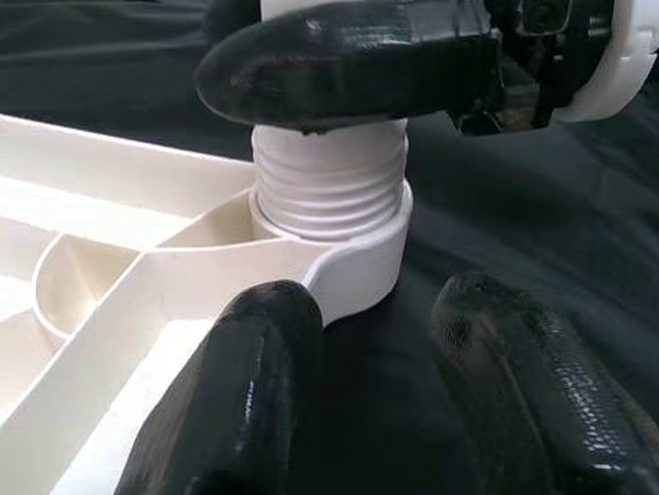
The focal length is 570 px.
Prompt: Does the spot at (544, 401) lie farther from the camera than the spot at (648, 327)?
Response: No.

Prompt: Answer this for the image: the spot at (490, 98) closer to the camera than the spot at (95, 157)?
Response: Yes.

Prompt: Which object, the spot at (221, 164) or the spot at (586, 356), has more distance to the camera? Tell me briefly.
Response: The spot at (221, 164) is deeper.

